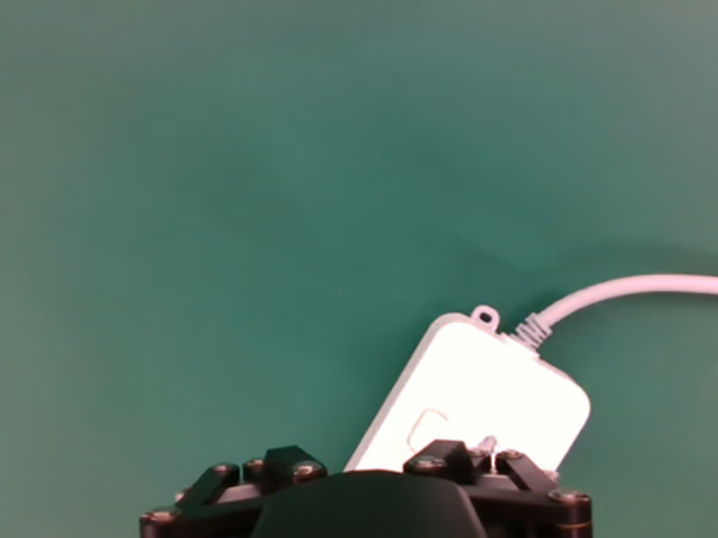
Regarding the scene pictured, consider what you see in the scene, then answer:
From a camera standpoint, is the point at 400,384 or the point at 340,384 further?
the point at 340,384

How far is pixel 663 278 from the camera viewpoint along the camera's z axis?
0.953 feet

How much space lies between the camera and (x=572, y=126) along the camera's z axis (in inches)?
11.66

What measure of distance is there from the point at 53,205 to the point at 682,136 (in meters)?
0.279

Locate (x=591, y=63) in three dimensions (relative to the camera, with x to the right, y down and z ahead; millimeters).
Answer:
(101, -89, 293)

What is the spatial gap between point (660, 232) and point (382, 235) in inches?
4.88

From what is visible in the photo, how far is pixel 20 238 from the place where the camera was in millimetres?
306

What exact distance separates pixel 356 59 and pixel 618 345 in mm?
174

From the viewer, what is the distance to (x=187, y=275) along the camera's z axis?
306 millimetres

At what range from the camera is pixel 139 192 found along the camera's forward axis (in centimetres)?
30.3

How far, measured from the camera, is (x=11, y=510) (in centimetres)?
31.8

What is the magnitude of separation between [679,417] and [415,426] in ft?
0.414

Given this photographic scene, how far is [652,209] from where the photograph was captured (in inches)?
11.77

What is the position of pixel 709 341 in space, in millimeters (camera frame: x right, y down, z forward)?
(159, 33, 304)

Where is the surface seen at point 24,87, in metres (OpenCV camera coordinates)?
(-0.145, -0.079, 0.298)

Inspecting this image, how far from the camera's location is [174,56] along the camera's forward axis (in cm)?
29.6

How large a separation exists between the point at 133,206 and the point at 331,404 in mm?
125

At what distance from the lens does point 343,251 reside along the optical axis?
30.4cm

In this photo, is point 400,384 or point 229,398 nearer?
point 400,384

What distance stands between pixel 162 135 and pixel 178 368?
0.105 m
